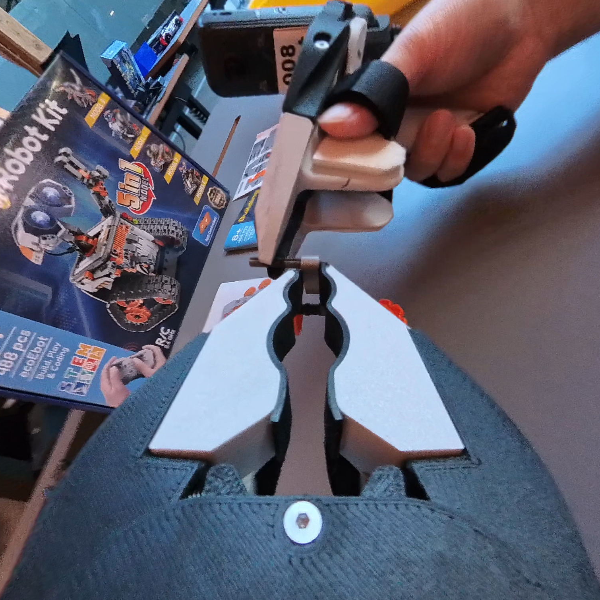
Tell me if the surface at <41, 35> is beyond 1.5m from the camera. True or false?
True.
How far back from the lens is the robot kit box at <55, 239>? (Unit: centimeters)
Approx. 31.5cm.
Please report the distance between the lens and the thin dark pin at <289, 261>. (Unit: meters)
Approx. 0.138m.
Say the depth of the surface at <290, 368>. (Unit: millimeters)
Approx. 251mm.
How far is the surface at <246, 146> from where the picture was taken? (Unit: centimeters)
Approx. 52.5cm.
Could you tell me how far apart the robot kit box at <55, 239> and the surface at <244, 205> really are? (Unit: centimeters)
Approx. 20.4cm.
